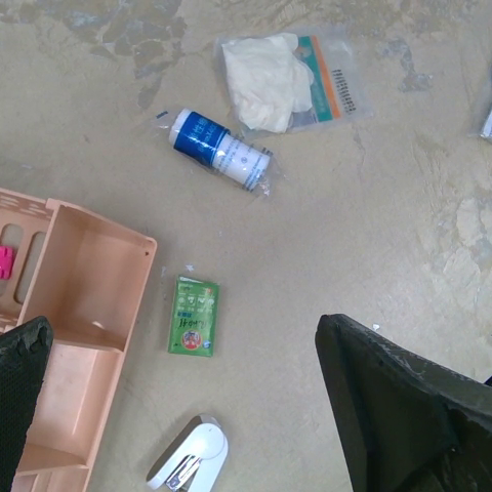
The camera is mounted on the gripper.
Q1. is the green packet over 0.7 in wide
A: Yes
B: No
A1. A: Yes

Q2. what length is the green packet
A: 2.2 in
B: 1.1 in
A2. A: 2.2 in

Q3. How far is the orange tray at [83, 258] located from the green packet at [195, 302]?
A: 6.2 in
B: 3.7 in
C: 2.3 in
D: 1.4 in
A3. B: 3.7 in

